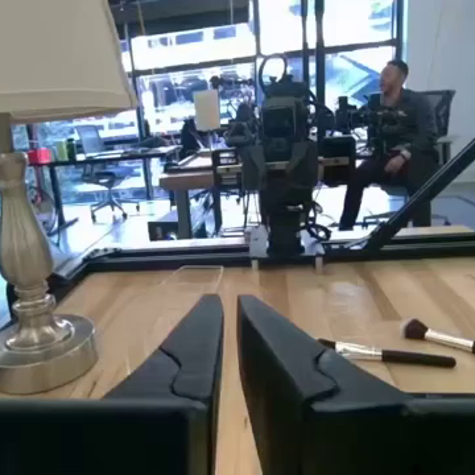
Gripper fingertips to the silver ferrule at 462,343, straight line: at most 200 mm? Answer in JSON. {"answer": false}
Which way do you shift the gripper sideways to widen the gap between it and the makeup brush at 418,331? Answer in JSON. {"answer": "left"}
To narrow the gap to the makeup brush at 418,331, which vertical direction should the gripper move in the picture? Answer in JSON. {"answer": "down"}
